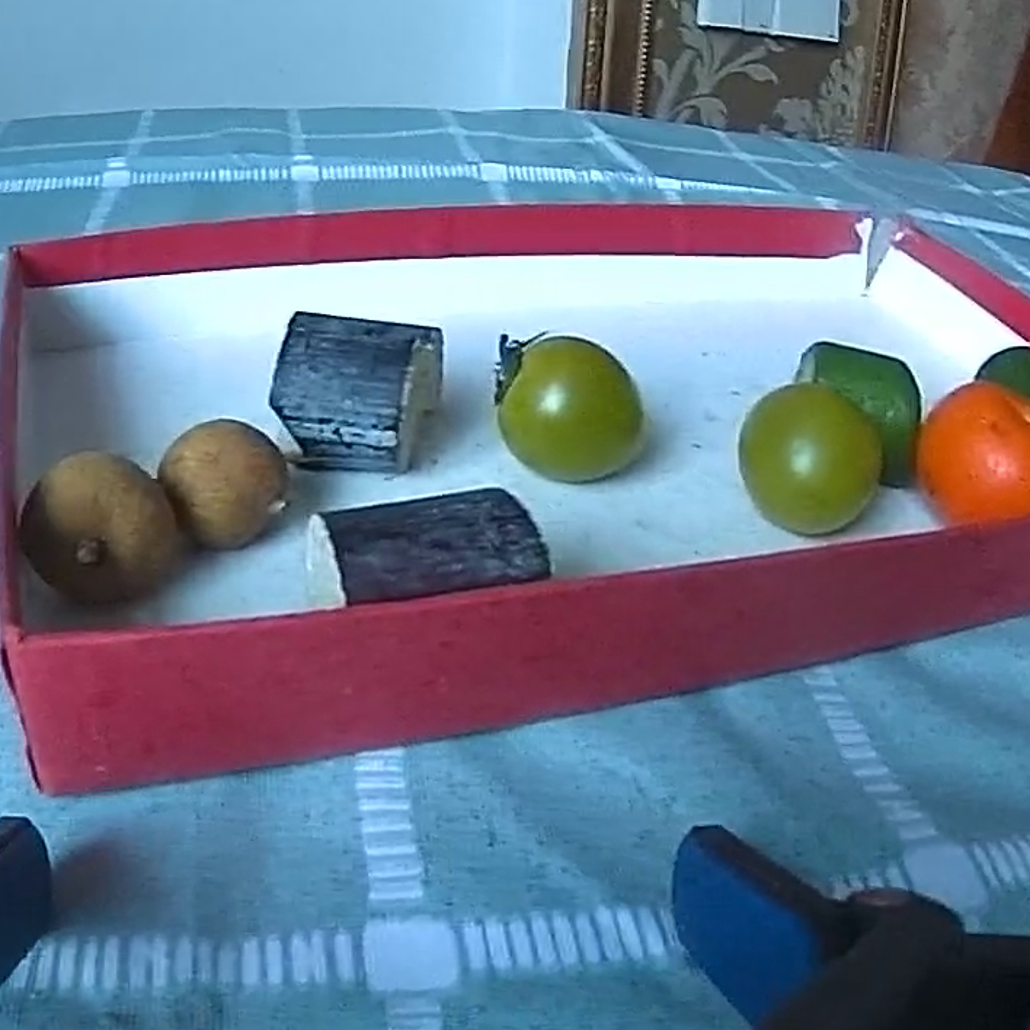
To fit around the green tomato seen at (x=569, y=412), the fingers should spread 3.3 centimeters.
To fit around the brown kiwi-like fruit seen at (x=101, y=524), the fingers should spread 3.0 centimeters.
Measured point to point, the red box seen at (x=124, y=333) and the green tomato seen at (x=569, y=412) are 13.6 centimeters apart.
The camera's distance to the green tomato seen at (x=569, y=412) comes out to 23.2 centimeters.
